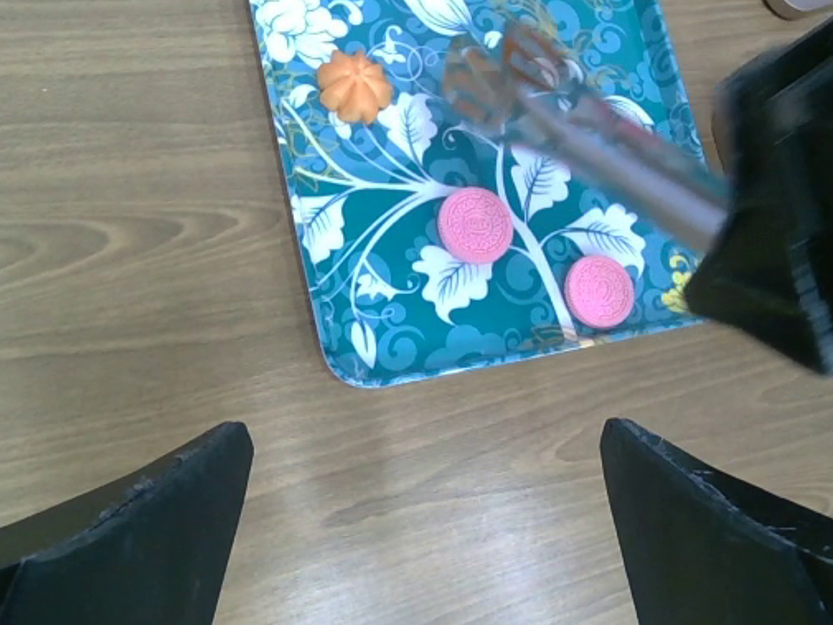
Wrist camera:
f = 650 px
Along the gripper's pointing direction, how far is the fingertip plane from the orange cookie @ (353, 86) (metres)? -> 0.263
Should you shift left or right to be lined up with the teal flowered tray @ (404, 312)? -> left
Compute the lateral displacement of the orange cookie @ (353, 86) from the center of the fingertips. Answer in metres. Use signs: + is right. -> -0.040
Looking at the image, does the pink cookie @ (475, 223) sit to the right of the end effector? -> Yes
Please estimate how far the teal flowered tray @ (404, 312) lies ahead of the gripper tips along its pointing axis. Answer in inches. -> 6.3
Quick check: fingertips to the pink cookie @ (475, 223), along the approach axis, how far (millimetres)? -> 209
